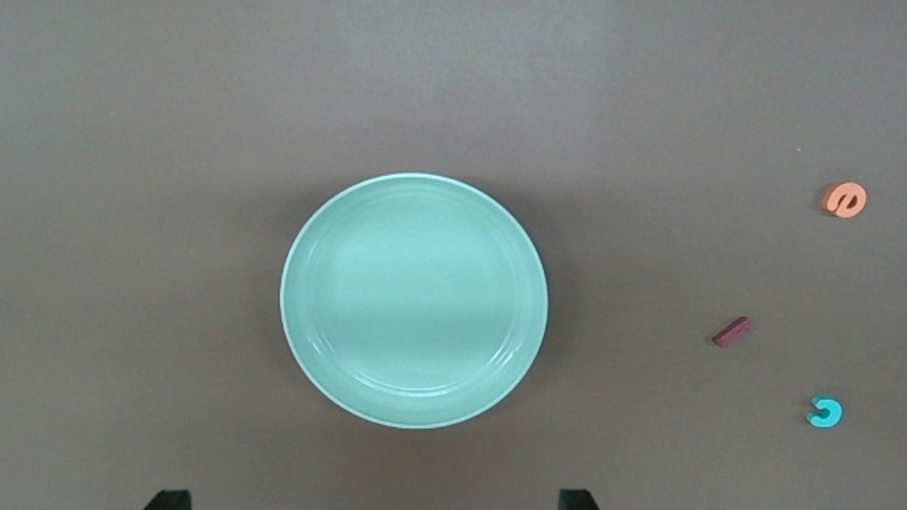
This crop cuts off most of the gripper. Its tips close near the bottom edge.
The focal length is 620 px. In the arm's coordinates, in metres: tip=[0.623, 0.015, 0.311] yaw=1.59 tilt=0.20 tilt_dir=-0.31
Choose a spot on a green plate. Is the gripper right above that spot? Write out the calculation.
Green plate: at (413, 293)
Where the gripper would land: (429, 236)
Error right in the picture ~ -0.013 m
Error up in the picture ~ -0.045 m
Picture right, in the arm's axes = (cos(yaw), sin(yaw)) = (cos(1.59), sin(1.59)) = (-0.019, 1.000)
Picture up, in the arm's axes = (-sin(yaw), cos(yaw)) = (-1.000, -0.019)
Move = error right * picture right + error up * picture up = -0.013 * (-0.019, 1.000) + (-0.045) * (-1.000, -0.019) = (0.045, -0.012) m
Goal = tip + move = (0.623, 0.015) + (0.045, -0.012) = (0.668, 0.003) m
Distance to move = sqrt(0.045**2 + (-0.012)**2) = 0.047 m
Lined up (within 0.02 m)? 0.047 >= 0.02, so no
